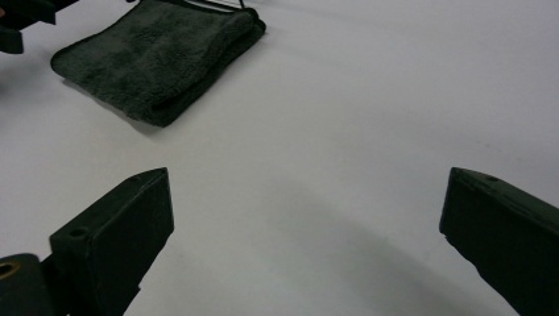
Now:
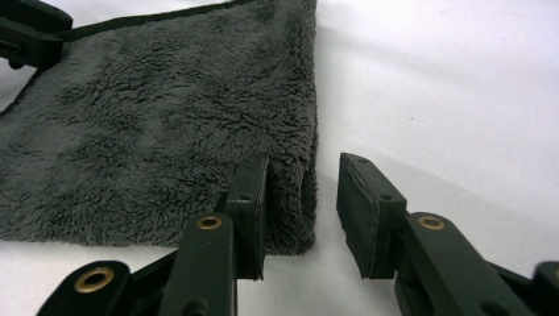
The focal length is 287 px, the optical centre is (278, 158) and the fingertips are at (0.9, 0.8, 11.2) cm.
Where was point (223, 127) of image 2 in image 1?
[176, 73]
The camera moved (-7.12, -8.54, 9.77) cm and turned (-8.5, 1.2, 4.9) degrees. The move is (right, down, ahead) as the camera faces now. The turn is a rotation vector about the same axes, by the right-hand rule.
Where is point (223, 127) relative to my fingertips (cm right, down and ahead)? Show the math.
Match in image 1: (176, 73)
Lens distortion: small
Without the rotation = (176, 73) rotated by (8.5, -1.2, -4.9) degrees = (154, 33)
Shift in y = 33 - 127 = -94 px
Pixels from centre = 33 - 158 = -125 px
Depth = (focal length * move down - pixels from centre * move ahead) / shift = (287 * (-8.54) - (-125) * 9.77) / (-94) = (-2450.98 - (-1221.25)) / (-94) = -1229.73 / (-94) = 13.1 cm
Right of the camera = (x - centre x) * depth / focal length = (223 - 278) * 13.1 / 287 = -2.5 cm
Down from the camera = (y - centre y) * depth / focal length = (127 - 158) * 13.1 / 287 = -1.4 cm
From the fingertips = (right, down, depth) - fingertips = (-2.5, -1.4, 13.1) - (0.9, 0.8, 11.2) = (-3.4, -2.2, 1.9) cm
Between the fingers? no
